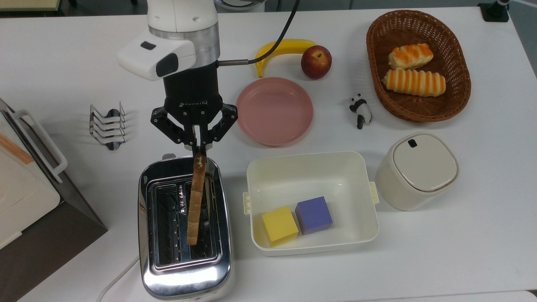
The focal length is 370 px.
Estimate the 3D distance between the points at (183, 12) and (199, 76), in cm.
8.5
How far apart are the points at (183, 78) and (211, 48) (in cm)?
5.4
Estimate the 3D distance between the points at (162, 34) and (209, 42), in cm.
5.7
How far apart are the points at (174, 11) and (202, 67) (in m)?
0.09
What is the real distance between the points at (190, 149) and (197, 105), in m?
0.08
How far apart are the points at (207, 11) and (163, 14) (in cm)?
5.2
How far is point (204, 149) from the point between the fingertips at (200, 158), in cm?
3.0
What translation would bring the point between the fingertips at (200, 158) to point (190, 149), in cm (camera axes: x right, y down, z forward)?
-1.2, -1.6, -2.3
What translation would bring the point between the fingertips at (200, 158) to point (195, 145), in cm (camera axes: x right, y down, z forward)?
-0.3, -2.1, -2.9
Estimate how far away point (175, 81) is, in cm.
49.0
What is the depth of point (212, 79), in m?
0.51
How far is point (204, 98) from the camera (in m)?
0.51
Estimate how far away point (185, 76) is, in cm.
48.2
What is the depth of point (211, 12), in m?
0.45
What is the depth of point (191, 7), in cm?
43.0
